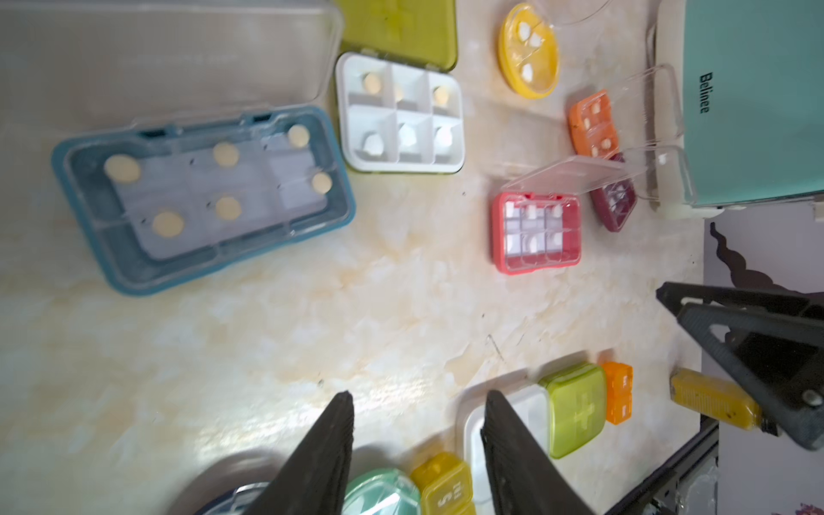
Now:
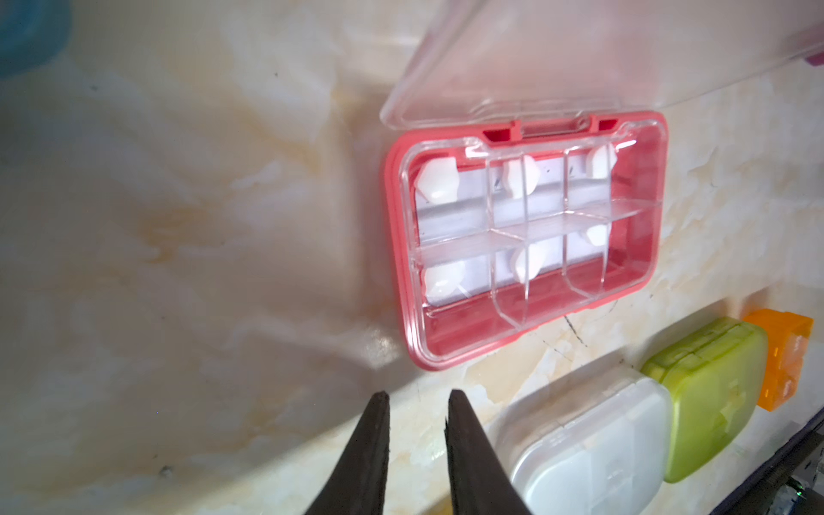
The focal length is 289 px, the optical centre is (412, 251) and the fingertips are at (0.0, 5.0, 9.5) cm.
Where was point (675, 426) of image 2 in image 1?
[553, 417]
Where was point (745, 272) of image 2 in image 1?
[595, 336]
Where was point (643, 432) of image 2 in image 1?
[533, 414]
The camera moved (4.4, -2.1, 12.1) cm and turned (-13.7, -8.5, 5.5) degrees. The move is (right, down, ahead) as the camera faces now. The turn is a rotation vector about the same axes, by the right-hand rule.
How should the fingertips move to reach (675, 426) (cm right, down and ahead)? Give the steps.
Same point in image 1: (553, 417)
Lens distortion: small
With the camera's turn undone = (553, 417) rotated by (13.7, 8.5, -5.5) degrees = (605, 329)
Parallax in y = 329 - 426 = -97 px
Pixels from centre = 329 - 251 = 78 px
Depth = (focal length * move down - pixels from centre * move ahead) / parallax = (289 * (-2.1) - 78 * 12.1) / (-97) = (-606.9 - 943.8) / (-97) = -1550.7 / (-97) = 16.0 cm
Right of the camera ≈ 14.6 cm
Down from the camera ≈ 9.2 cm
Offset = (right, down, depth) - fingertips = (14.6, 9.2, 16.0) - (0.0, 5.0, 9.5) = (14.6, 4.2, 6.5) cm
Would the fingertips close on that exact spot? no
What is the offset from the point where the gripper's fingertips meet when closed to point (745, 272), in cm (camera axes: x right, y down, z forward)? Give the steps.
Same point in image 1: (595, 336)
Lens distortion: small
With the camera's turn undone = (595, 336) rotated by (13.7, 8.5, -5.5) degrees = (658, 249)
Parallax in x = 658 - 745 = -87 px
Pixels from centre = 658 - 412 = 246 px
Depth = (focal length * move right - pixels from centre * move ahead) / parallax = (289 * 4.4 - 246 * 12.1) / (-87) = (1271.6 - 2976.6) / (-87) = -1705 / (-87) = 19.6 cm
Right of the camera = (x - centre x) * depth / focal length = (745 - 412) * 19.6 / 289 = 22.6 cm
Down from the camera = (y - centre y) * depth / focal length = (272 - 251) * 19.6 / 289 = 1.4 cm
Offset = (right, down, depth) - fingertips = (22.6, 1.4, 19.6) - (0.0, 5.0, 9.5) = (22.6, -3.6, 10.1) cm
Would the fingertips close on that exact spot? no
